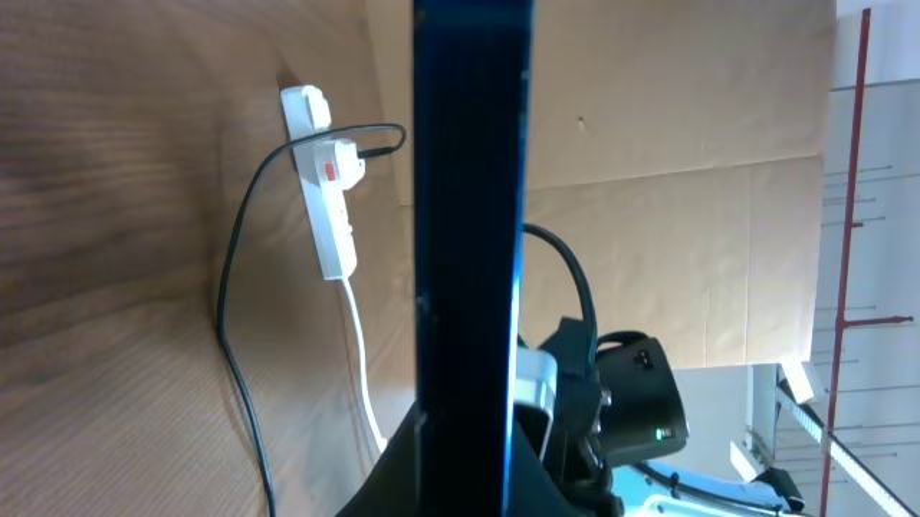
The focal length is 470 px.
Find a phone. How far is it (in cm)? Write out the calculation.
Position in the image: (473, 216)
Edges: (414, 256), (519, 259)
Size in pixels = √((519 - 414)² + (259 - 256)²) = 105 px
True size ≈ 1.2 cm
Distance = focal length × true size / size in pixels = 470 × 1.2 / 105 = 5.4 cm
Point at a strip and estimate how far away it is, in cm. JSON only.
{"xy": [334, 237], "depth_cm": 49.9}
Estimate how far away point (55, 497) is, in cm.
20.4
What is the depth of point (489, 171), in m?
0.05
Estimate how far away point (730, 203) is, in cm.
84.0
